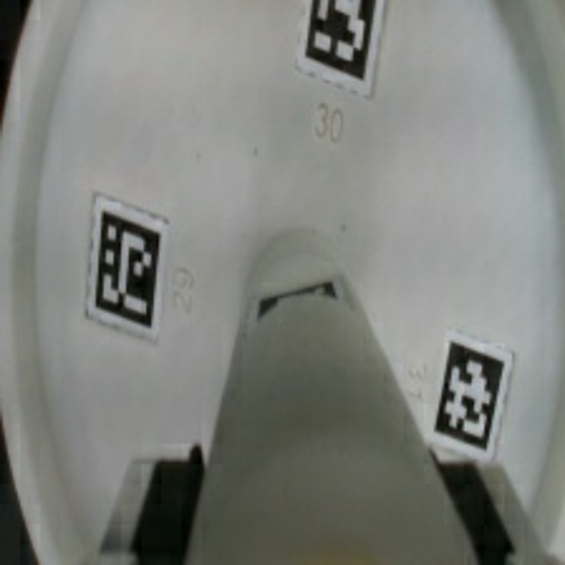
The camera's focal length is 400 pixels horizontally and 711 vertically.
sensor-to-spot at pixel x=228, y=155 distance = 14.5 cm
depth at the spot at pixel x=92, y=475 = 16.2 cm
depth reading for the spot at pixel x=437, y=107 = 14.0 cm
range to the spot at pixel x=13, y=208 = 14.0 cm
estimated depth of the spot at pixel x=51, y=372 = 15.6 cm
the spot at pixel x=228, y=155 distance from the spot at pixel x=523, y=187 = 10.6 cm
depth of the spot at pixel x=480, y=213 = 14.4 cm
